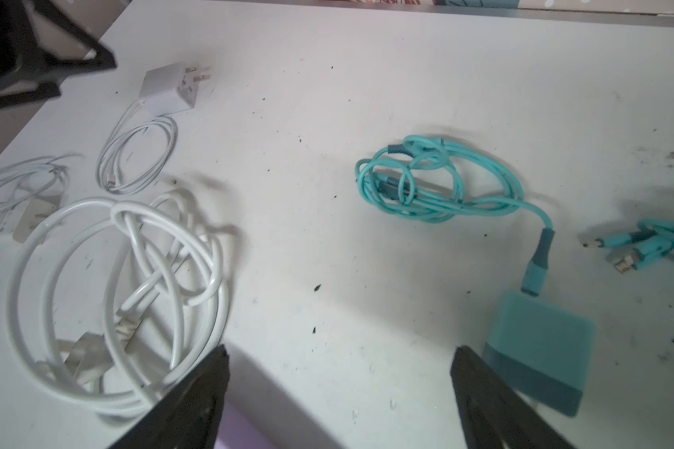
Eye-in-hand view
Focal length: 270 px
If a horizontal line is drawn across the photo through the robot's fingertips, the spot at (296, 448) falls below it.
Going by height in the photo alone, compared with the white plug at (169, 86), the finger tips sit lower.
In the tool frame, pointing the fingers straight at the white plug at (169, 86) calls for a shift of 197mm to the left and 67mm up.
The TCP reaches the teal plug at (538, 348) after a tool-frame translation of 101mm to the right, 34mm down and 31mm forward.
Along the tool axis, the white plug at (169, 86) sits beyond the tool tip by 264mm.
